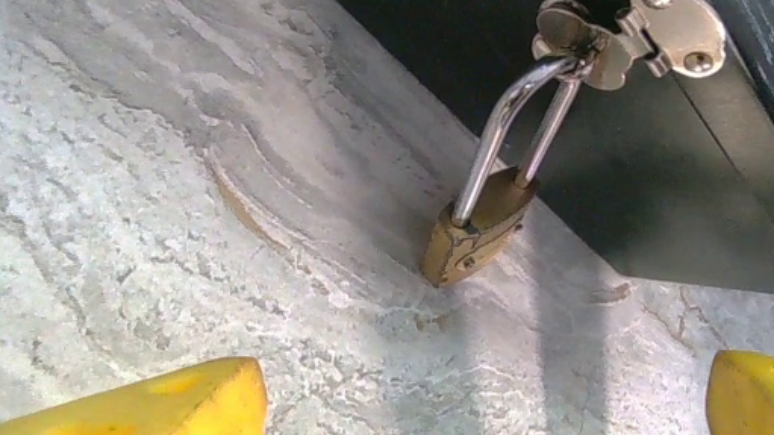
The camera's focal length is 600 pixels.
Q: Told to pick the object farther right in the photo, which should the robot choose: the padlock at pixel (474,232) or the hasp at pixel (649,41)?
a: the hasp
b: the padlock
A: a
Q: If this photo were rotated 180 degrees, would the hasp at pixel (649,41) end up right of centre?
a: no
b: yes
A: a
